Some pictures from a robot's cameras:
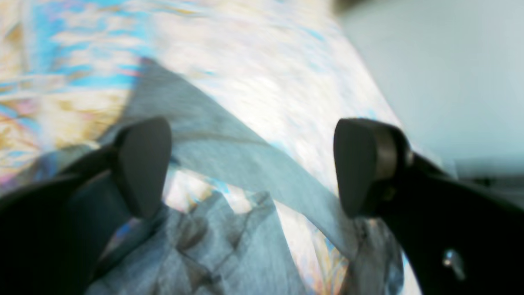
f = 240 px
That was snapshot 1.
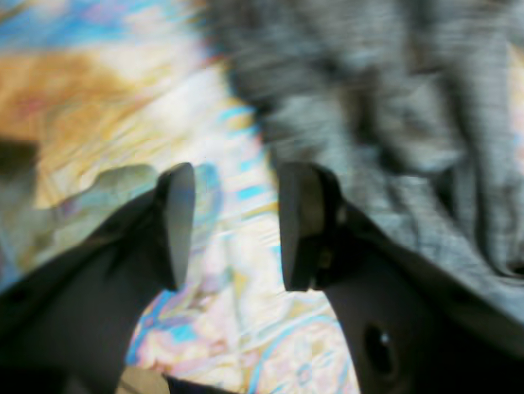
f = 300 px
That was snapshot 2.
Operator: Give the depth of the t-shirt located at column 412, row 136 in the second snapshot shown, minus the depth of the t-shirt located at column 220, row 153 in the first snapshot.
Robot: -0.111 metres.
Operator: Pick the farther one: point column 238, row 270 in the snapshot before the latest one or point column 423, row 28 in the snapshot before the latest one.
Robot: Point column 423, row 28 in the snapshot before the latest one.
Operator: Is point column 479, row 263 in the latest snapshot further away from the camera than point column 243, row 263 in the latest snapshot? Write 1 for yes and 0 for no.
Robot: 1
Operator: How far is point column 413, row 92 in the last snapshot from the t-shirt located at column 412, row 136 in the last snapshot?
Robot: 0.030 metres.
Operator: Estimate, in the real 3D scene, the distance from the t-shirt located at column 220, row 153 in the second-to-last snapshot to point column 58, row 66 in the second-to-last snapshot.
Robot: 0.180 metres.
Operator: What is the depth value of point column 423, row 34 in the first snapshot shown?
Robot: 0.542 metres.
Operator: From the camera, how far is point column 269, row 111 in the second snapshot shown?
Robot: 0.158 metres.
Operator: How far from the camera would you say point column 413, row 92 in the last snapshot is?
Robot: 0.197 metres.
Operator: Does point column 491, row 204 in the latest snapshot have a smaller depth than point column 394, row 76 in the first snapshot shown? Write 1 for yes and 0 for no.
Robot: 1
